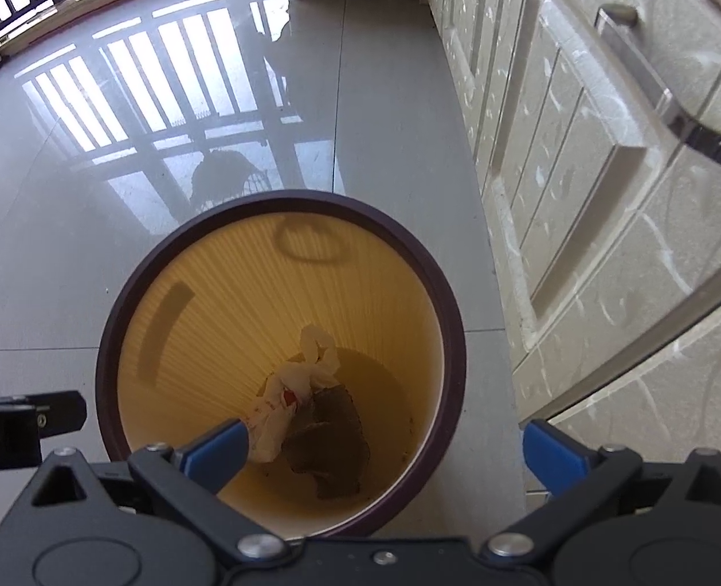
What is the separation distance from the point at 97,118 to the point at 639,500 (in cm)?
117.1

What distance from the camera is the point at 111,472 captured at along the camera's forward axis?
0.078 m

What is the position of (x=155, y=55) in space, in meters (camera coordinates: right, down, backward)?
(-0.581, -0.666, -0.963)

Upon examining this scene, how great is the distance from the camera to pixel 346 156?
681 mm

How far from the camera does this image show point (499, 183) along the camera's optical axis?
0.442 metres

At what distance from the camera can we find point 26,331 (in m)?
0.593

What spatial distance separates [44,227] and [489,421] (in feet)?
2.920

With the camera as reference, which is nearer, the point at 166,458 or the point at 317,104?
the point at 166,458

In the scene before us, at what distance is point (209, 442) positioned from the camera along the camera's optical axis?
104 millimetres

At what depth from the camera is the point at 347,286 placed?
0.384 meters

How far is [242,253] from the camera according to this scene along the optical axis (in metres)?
0.339

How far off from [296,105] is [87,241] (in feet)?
1.529

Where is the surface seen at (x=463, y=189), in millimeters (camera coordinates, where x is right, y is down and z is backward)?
(156, -159, -627)

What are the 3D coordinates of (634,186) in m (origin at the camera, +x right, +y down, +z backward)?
(0.132, -0.054, -0.173)

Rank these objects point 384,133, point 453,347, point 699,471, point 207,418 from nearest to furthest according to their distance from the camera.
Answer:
point 699,471, point 453,347, point 207,418, point 384,133

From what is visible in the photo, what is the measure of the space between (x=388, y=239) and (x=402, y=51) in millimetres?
729

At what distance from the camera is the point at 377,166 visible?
66.3 cm

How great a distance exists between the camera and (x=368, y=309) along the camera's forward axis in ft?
1.311

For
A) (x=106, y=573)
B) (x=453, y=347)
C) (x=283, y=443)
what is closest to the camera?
(x=106, y=573)

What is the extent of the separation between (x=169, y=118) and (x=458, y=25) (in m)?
0.609

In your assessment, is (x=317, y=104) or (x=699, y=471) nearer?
(x=699, y=471)

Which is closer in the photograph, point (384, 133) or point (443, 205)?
point (443, 205)

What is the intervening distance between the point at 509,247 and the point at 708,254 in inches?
11.71
